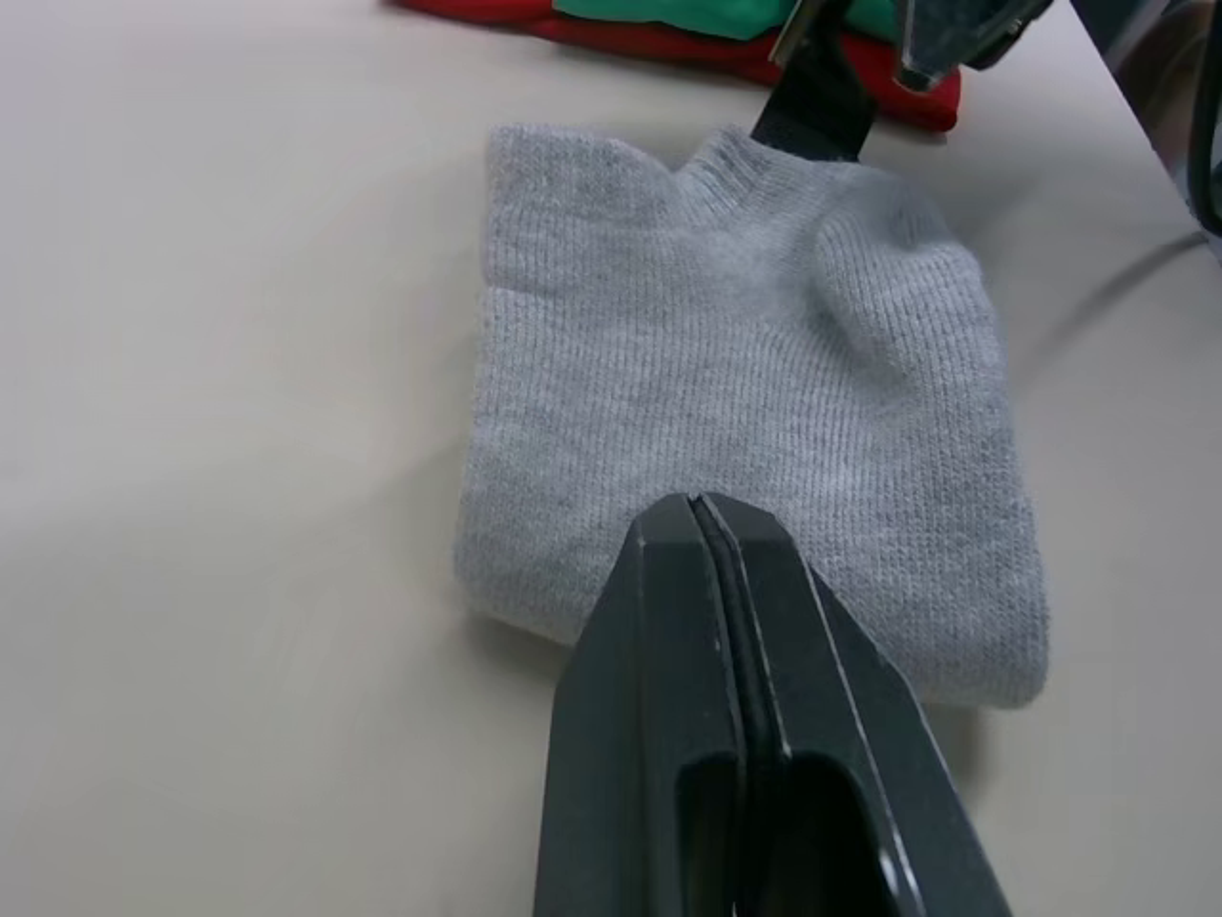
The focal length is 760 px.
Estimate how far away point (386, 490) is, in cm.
11.7
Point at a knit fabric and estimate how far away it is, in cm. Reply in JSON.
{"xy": [757, 325], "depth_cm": 12.8}
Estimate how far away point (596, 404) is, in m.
0.11
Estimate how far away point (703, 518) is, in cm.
8.9
